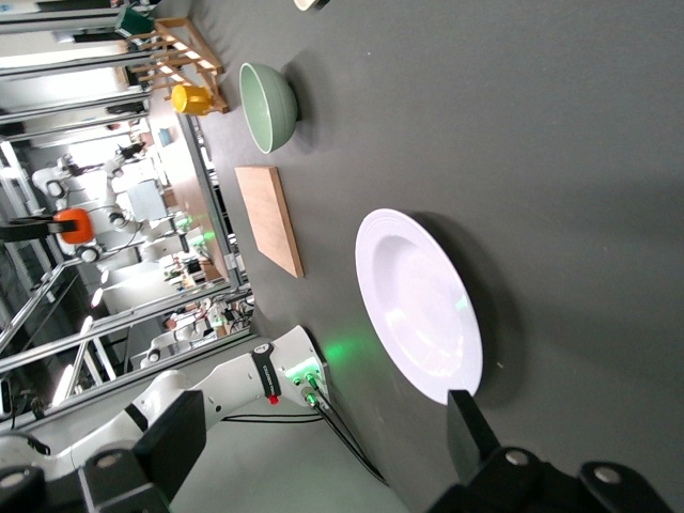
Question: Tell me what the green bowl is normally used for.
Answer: It is normally used for holding or serving food.

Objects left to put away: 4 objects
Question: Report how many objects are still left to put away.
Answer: 4 objects

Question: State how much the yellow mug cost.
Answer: I can't tell the mug's price from a photo.

Question: Please tell me the depth of the point at (291,60) as seen from the camera. I need it in mm. Roughly is fine. Answer in JSON.
Answer: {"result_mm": 589}

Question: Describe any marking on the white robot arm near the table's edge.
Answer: It has a black band wrapped around its white body.

